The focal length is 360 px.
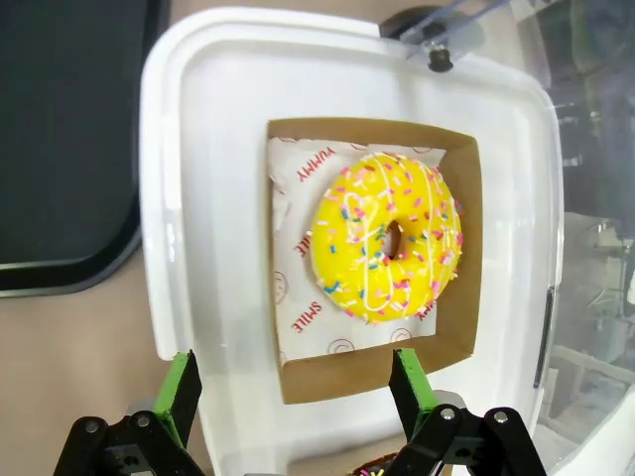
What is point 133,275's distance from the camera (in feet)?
0.597

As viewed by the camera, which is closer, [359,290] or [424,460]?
[424,460]

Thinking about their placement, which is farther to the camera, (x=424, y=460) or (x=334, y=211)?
(x=334, y=211)

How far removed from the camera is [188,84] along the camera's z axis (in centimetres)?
18.2

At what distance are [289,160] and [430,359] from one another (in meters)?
0.156

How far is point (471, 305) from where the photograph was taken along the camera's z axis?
22.9cm

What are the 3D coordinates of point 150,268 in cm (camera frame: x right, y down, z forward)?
(-8.2, 1.0, 17.0)

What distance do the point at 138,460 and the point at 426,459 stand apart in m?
0.079

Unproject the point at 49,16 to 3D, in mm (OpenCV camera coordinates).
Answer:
(-181, -161, 161)

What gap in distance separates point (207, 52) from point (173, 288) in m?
0.131

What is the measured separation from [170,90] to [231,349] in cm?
15.0

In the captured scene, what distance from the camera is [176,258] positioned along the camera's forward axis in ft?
0.574

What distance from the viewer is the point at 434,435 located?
0.262 ft

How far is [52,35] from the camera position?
16.3cm

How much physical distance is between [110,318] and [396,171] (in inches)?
7.29

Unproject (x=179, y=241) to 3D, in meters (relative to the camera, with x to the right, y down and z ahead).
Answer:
(-0.067, -0.004, 0.175)

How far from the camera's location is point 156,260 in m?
0.170

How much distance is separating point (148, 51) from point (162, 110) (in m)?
0.046

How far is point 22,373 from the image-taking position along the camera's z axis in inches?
6.92

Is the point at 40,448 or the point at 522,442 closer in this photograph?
the point at 522,442

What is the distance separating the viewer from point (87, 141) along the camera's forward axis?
6.82 inches
